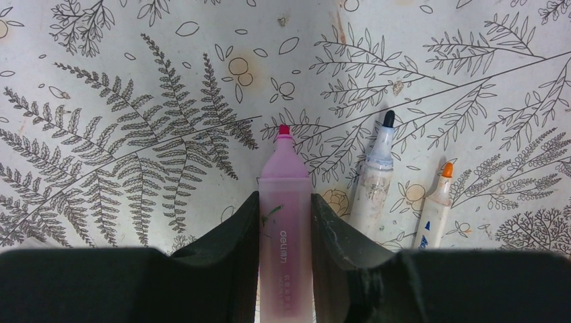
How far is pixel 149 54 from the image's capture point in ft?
0.428

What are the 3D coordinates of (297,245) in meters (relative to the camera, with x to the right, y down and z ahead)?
(0.004, 0.035, 0.127)

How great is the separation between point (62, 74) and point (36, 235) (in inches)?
3.59

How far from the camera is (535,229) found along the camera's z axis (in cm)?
15.9

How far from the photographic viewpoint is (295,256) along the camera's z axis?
4.97 inches

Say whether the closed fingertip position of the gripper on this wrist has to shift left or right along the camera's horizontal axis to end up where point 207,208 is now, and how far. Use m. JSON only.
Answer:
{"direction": "left", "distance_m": 0.042}

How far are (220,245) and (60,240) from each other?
0.439ft

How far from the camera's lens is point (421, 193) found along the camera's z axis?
0.152 metres

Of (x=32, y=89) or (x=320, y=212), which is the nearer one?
(x=320, y=212)

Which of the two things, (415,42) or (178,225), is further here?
(178,225)

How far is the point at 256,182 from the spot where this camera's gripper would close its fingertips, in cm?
1.8

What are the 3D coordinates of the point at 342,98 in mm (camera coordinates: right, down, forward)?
(25, -31, 137)

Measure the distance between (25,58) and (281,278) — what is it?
0.497ft

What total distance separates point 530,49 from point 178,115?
0.541 feet

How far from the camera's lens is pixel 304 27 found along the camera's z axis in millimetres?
127

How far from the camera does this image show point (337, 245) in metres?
0.081

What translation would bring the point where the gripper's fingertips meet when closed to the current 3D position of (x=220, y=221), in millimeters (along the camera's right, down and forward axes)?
(-36, 12, 7)

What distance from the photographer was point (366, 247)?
7.9cm

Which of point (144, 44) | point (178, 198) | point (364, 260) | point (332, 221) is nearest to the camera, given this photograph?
point (364, 260)

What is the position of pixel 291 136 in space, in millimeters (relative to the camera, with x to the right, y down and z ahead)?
(1, -13, 138)

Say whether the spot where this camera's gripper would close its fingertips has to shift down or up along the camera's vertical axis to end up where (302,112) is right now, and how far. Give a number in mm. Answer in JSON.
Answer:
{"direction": "up", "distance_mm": 43}

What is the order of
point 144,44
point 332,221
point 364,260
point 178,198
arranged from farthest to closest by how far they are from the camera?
point 178,198
point 144,44
point 332,221
point 364,260

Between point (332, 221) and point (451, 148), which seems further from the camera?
point (451, 148)

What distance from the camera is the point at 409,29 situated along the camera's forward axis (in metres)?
0.128

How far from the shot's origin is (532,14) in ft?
0.414

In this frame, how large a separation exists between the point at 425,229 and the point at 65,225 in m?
0.193
